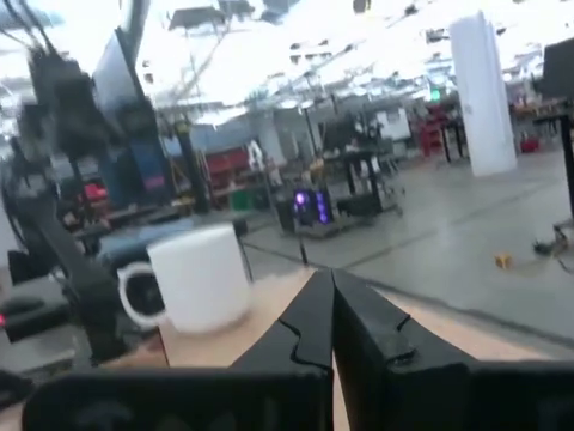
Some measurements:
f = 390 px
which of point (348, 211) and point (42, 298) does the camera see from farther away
Point (348, 211).
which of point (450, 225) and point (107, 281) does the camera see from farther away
Point (450, 225).
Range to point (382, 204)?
Roughly 5.13 m.
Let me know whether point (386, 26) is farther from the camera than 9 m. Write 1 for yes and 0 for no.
0
